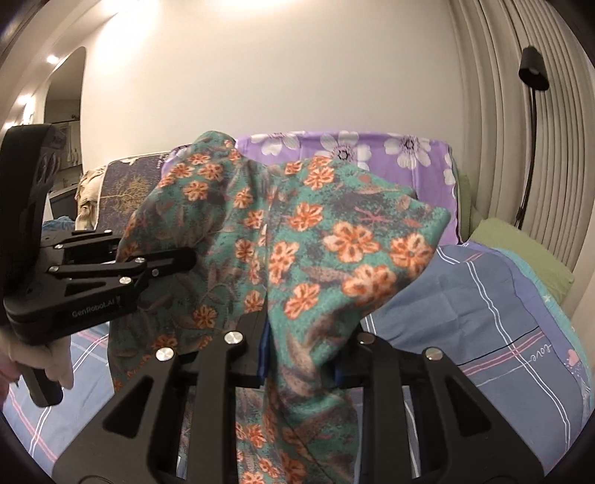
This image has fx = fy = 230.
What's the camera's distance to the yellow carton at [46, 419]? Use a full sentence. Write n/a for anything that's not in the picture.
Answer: n/a
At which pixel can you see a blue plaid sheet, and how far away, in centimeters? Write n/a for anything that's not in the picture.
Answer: [465, 305], 41.7 cm
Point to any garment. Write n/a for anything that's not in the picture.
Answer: [298, 242]
